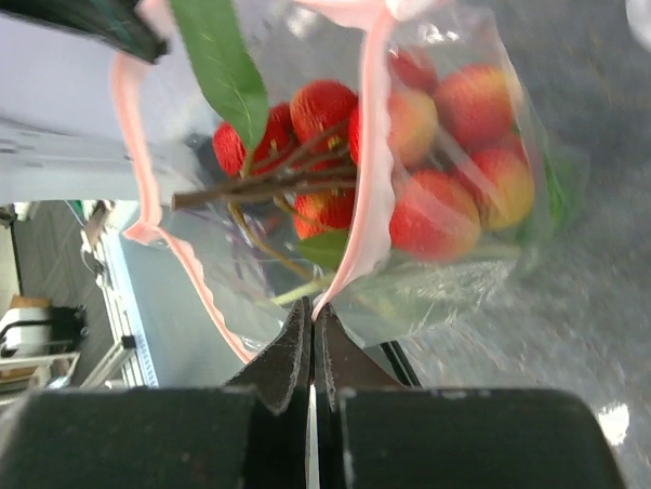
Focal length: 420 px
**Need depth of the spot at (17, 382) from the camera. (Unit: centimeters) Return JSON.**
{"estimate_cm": 320.4}

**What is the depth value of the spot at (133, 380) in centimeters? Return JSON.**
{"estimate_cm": 82.3}

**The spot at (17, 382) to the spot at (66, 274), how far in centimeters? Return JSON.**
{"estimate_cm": 91.3}

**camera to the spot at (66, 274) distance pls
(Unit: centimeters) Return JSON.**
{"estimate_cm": 326.9}

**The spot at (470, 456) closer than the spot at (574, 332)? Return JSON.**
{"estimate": true}

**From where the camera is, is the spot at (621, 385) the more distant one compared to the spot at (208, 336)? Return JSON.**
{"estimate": false}

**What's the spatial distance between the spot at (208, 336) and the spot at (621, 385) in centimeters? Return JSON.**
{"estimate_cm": 55.2}

